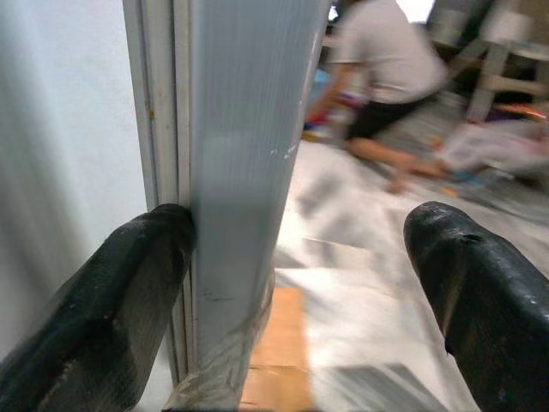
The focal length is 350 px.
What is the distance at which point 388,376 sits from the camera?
0.86 meters

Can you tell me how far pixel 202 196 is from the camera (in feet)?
0.30

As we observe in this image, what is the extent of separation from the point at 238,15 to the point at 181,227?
49mm

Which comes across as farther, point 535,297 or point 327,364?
point 327,364

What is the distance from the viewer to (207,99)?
7.9 cm

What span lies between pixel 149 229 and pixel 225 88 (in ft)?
0.12

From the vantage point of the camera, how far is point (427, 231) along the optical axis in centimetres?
9.2

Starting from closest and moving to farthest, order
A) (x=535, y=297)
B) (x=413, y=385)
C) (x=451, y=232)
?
(x=535, y=297), (x=451, y=232), (x=413, y=385)

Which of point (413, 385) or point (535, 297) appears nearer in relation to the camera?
point (535, 297)

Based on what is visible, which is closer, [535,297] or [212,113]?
[535,297]

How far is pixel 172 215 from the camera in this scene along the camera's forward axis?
8.4 centimetres

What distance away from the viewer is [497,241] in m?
0.07

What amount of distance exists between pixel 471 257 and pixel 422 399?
951 millimetres

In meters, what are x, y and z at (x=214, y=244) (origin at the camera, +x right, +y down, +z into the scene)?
(-0.019, 0.011, 0.103)

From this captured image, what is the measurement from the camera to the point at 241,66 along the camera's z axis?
0.07m

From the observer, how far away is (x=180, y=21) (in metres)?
0.07

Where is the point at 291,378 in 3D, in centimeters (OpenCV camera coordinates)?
(3.4, 41.6, 83.5)

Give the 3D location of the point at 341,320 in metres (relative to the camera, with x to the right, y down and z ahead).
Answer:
(0.174, 0.309, 0.933)

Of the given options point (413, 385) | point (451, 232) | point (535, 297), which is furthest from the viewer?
point (413, 385)

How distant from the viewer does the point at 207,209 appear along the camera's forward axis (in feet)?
0.30

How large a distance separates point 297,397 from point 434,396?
34.2 cm

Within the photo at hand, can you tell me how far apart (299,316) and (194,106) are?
0.90m
